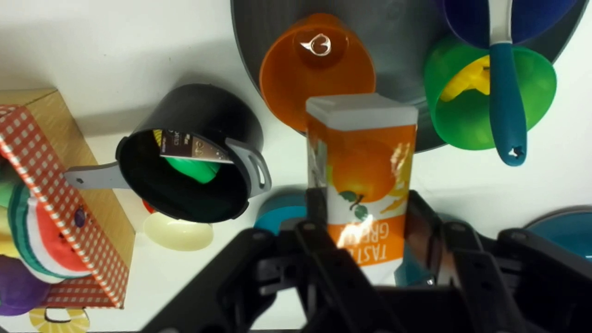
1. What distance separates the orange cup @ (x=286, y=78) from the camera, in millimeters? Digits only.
278
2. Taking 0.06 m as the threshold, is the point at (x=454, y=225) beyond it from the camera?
Yep
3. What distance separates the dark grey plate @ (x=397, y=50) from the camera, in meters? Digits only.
0.297
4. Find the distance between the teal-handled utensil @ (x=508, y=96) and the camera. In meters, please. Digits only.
0.193
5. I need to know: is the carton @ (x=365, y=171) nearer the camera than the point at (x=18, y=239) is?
Yep
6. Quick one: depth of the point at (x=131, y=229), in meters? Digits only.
0.464
